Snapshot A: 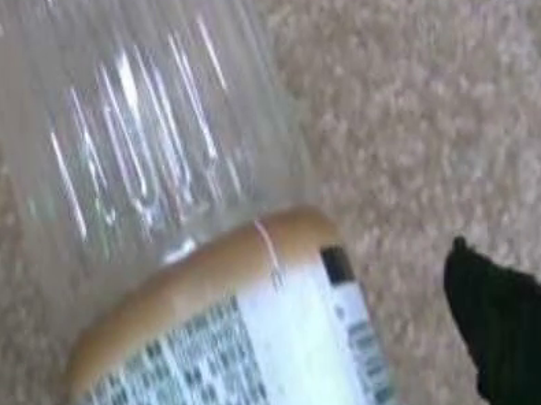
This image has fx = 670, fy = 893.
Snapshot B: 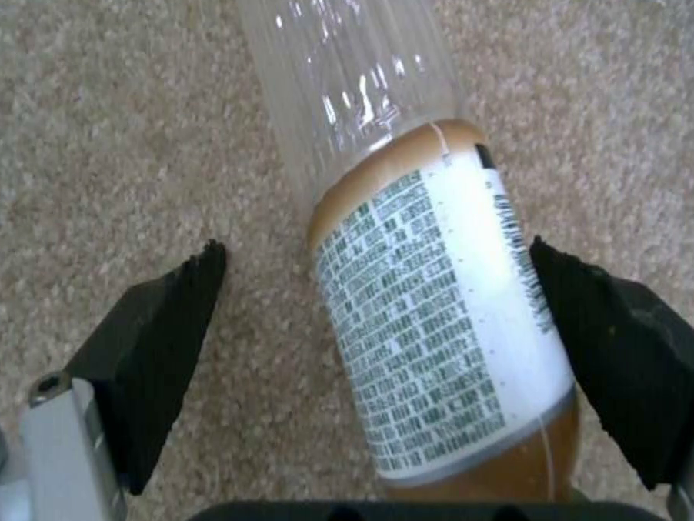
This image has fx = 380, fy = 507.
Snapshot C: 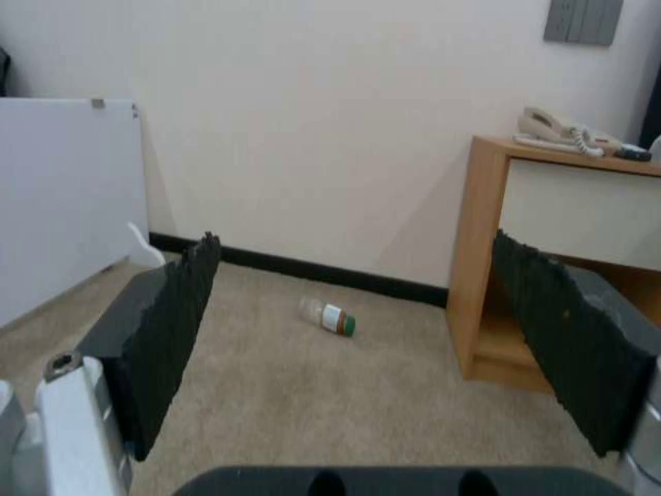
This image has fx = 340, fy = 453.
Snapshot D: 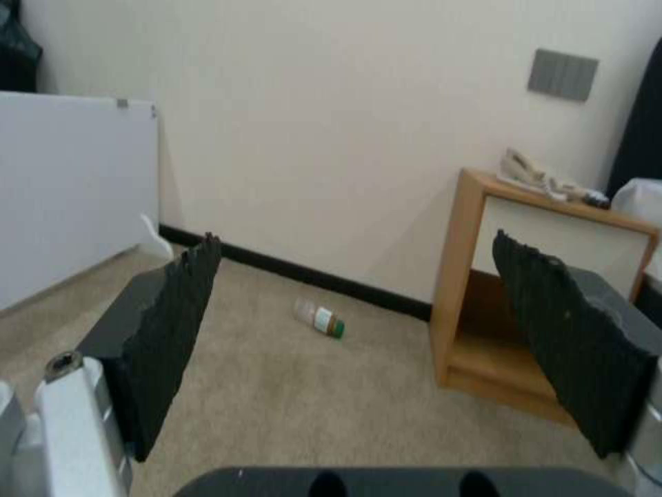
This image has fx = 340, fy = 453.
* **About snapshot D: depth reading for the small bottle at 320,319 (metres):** 1.044
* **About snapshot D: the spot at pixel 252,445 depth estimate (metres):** 0.679
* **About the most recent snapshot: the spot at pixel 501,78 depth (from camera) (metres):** 1.010
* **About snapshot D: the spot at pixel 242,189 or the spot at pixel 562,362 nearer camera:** spot at pixel 562,362
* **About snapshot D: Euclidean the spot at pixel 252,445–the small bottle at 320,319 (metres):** 0.409
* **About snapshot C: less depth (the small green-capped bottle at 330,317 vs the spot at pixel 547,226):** spot at pixel 547,226
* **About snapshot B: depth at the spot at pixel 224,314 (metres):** 0.115
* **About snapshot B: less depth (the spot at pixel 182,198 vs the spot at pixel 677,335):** spot at pixel 677,335
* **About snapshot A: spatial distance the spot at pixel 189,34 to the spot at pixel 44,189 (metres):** 0.031
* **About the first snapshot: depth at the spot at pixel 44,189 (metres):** 0.110
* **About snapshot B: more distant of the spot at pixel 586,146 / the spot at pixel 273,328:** spot at pixel 586,146
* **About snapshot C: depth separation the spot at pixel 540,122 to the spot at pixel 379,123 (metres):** 0.172
